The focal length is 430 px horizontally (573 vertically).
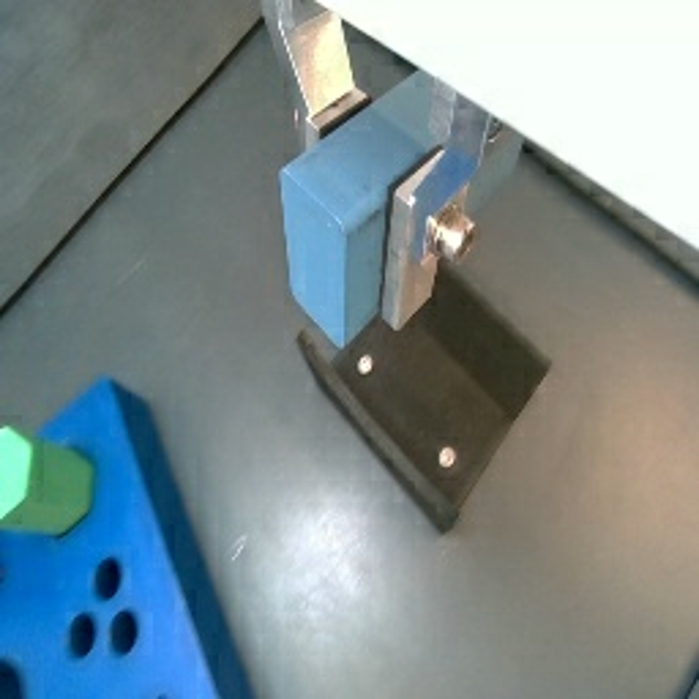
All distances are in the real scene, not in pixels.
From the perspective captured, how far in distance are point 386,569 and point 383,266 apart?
0.666 feet

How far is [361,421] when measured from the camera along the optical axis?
0.258 metres

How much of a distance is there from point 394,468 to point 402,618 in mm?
77

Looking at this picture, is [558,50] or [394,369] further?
[394,369]

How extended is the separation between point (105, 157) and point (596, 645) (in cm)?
48.0

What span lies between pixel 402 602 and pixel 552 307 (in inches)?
7.63

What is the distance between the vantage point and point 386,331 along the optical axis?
12.74 inches

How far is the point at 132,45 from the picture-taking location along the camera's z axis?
0.382 metres

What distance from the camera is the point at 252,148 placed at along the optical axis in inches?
15.58

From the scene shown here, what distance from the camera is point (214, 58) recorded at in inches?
16.40

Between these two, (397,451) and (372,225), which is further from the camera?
(397,451)

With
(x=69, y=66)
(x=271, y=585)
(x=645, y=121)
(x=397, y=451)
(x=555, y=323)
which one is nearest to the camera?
(x=645, y=121)

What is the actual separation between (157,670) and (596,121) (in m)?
0.281

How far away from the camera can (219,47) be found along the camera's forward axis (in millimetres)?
416

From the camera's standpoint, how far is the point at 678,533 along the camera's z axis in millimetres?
269

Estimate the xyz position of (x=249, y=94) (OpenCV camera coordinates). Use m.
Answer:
(-0.089, -0.188, 0.414)

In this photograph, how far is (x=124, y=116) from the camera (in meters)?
0.391

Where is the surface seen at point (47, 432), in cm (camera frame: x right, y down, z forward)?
(-20.2, 4.2, 29.1)

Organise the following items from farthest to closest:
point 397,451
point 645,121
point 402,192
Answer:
1. point 397,451
2. point 402,192
3. point 645,121

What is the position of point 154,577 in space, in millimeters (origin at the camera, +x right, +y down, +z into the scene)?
(-113, 102, 256)

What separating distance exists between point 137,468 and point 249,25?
340 mm

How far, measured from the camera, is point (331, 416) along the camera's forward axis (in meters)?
0.319
